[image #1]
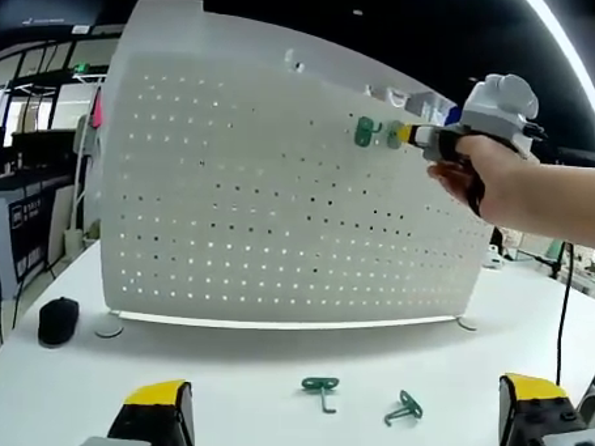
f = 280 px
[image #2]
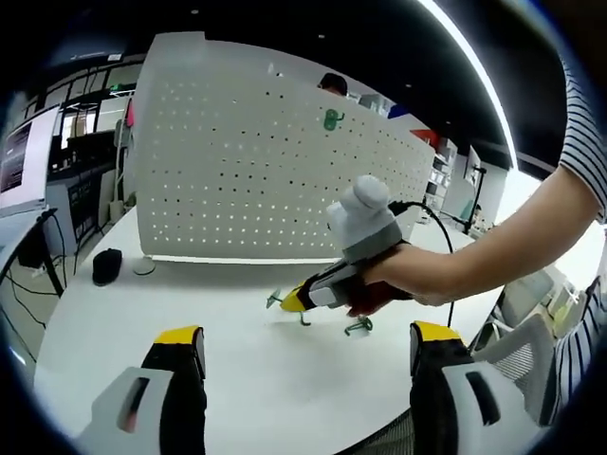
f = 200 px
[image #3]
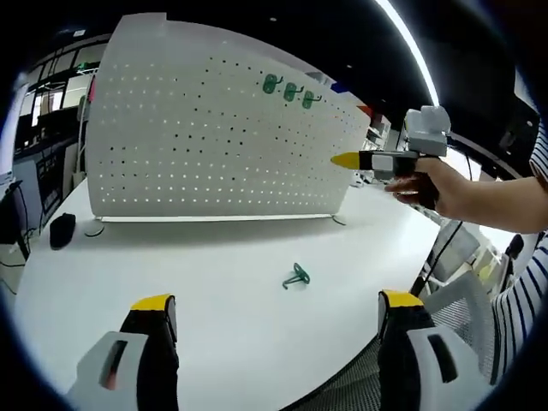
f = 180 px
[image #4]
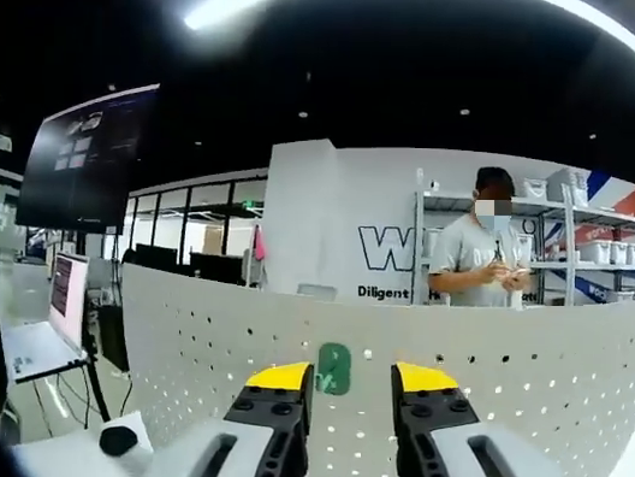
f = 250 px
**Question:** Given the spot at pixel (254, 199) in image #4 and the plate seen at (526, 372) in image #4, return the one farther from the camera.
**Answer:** The spot at pixel (254, 199) in image #4

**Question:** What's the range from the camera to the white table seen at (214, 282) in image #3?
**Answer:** 0.244 m

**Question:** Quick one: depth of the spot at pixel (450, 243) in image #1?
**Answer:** 0.468 m

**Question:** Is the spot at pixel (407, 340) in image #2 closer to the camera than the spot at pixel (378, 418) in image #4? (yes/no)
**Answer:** No

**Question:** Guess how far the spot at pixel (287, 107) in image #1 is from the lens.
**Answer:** 0.342 m

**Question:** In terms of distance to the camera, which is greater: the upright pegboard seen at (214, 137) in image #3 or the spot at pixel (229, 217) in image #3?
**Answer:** The spot at pixel (229, 217) in image #3

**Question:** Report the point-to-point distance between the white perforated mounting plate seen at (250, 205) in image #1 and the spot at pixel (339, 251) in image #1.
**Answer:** 0.149 m

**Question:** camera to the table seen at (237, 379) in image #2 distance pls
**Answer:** 0.178 m

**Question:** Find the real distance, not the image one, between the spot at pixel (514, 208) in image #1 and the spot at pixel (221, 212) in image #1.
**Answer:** 0.326 m

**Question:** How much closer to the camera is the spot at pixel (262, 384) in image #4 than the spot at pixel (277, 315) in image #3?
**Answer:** 0.139 m

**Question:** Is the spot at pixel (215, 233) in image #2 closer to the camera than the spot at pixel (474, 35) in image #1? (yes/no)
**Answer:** Yes

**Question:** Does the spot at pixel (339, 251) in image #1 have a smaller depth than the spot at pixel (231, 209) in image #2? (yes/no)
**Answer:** No

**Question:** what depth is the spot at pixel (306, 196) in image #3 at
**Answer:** 0.502 m

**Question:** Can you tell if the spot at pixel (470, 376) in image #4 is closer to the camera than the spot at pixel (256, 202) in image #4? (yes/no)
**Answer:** Yes

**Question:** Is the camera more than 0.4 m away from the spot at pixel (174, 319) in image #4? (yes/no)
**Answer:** No

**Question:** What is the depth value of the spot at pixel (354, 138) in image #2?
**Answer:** 0.374 m

